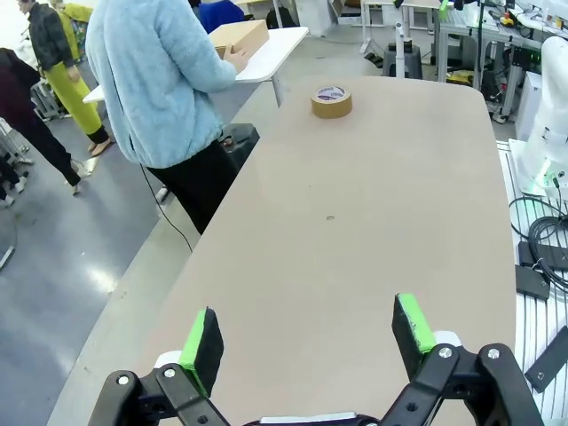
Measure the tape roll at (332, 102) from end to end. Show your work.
Real size: about 10.4 cm
Edge pixels: (311, 102), (351, 102)
Size in the image = 351 - 311 = 40 px
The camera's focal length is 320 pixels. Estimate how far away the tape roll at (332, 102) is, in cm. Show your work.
Depth = focal length * real size / size in the image = 320 * 10.4 / 40 = 83.2 cm
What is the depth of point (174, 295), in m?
0.556
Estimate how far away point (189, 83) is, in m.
0.803
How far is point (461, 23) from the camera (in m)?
1.647
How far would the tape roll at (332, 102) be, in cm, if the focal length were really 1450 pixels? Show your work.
Depth = focal length * real size / size in the image = 1450 * 10.4 / 40 = 377.0 cm
